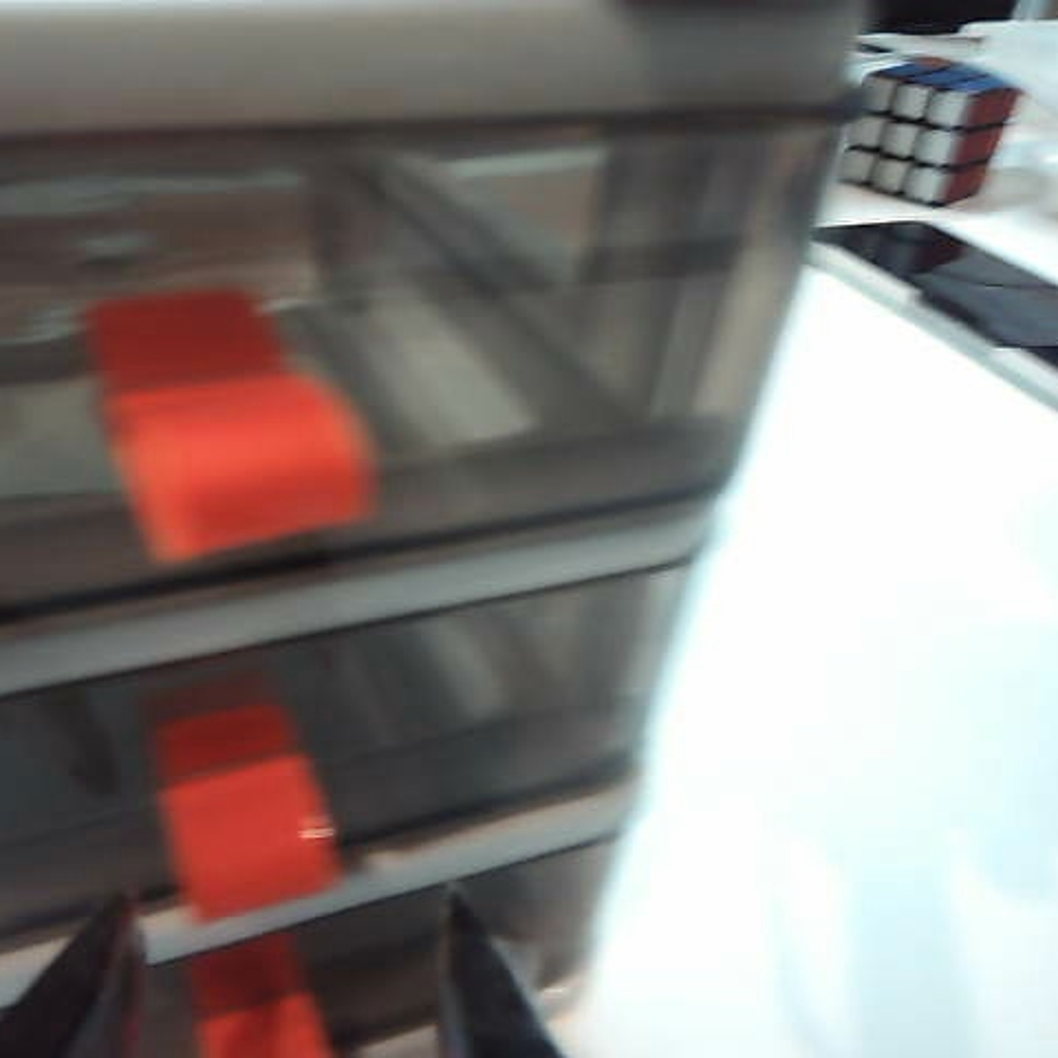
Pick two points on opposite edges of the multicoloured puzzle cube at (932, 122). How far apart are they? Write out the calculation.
Physical size ≈ 7.4 cm
Edges: (912, 200), (950, 60)
Apparent size = sqrt((950 - 912)^2 + (200 - 60)^2) = 145 px
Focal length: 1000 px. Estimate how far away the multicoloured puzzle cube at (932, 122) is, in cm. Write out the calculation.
Depth = focal length * physical size / apparent size = 1000 * 7.4 / 145 = 51.0 cm
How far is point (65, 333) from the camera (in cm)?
8.0
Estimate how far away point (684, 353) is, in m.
0.106
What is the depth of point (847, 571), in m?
0.277
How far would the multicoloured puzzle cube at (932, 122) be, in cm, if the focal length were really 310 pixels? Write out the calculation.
Depth = focal length * physical size / apparent size = 310 * 7.4 / 145 = 15.8 cm
